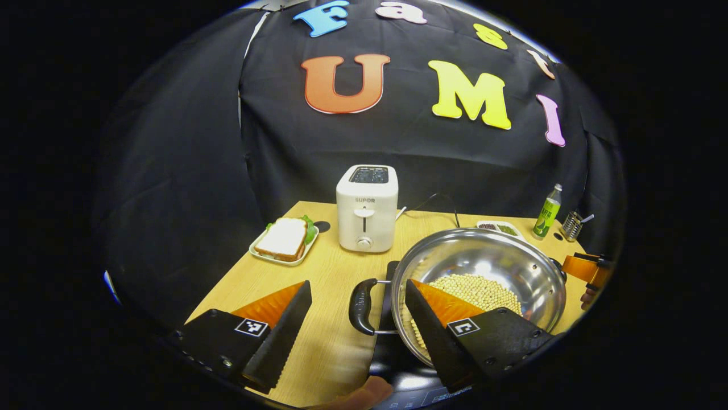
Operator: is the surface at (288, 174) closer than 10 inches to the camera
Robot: nope
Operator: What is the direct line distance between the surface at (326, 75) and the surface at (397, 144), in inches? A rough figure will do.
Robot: About 15 inches.
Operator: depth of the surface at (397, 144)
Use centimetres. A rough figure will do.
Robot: That's 57 centimetres.
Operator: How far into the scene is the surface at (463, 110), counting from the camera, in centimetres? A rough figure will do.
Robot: I'd estimate 49 centimetres.
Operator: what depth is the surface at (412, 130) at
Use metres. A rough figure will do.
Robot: It's 0.54 metres away.
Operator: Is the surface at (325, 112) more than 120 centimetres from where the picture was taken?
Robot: nope
